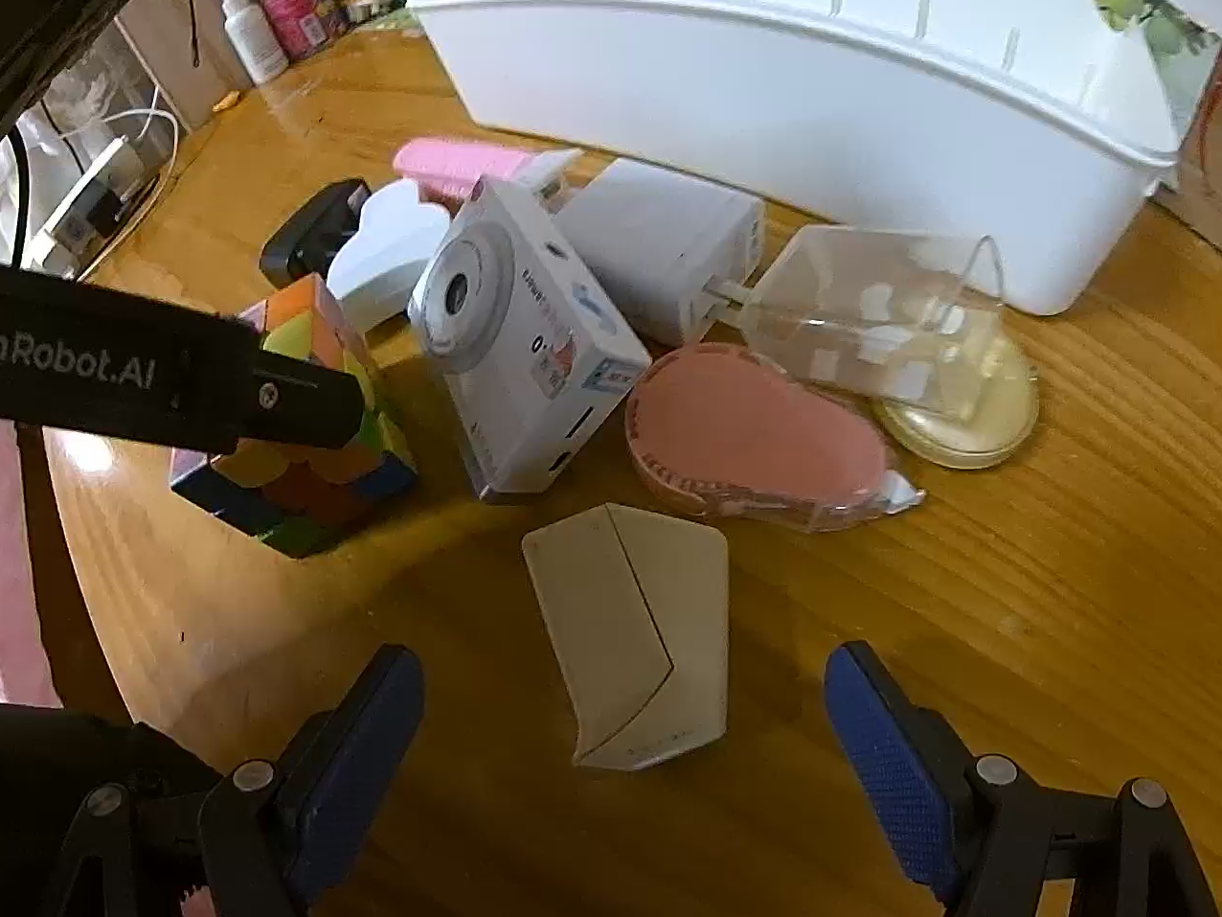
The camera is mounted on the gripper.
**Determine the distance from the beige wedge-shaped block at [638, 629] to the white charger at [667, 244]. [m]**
~0.108 m

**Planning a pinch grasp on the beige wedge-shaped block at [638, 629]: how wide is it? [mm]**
~39 mm

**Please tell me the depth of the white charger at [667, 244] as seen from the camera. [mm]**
~162 mm

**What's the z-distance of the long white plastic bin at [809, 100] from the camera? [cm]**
~14.8 cm

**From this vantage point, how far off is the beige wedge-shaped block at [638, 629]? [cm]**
~12.4 cm

